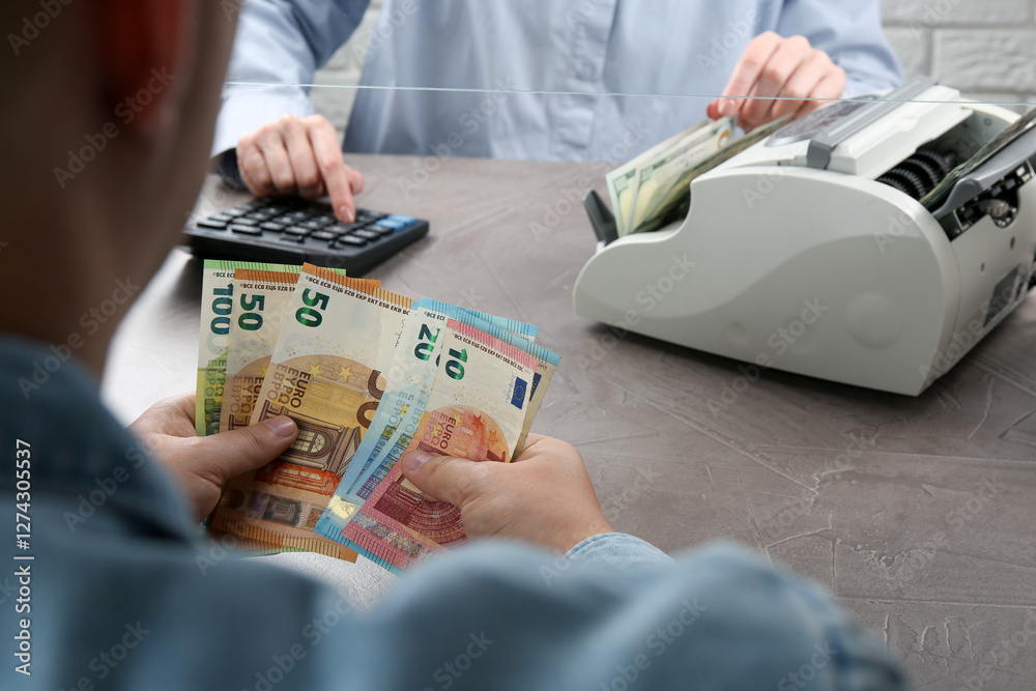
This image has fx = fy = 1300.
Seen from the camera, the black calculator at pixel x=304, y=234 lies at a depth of 0.863 m.
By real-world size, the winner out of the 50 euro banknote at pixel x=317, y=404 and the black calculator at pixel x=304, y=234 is the black calculator.
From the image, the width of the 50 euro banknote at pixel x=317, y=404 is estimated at 0.062 m.
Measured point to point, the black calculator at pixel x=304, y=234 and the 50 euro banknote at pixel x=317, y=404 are 0.234 m apart.
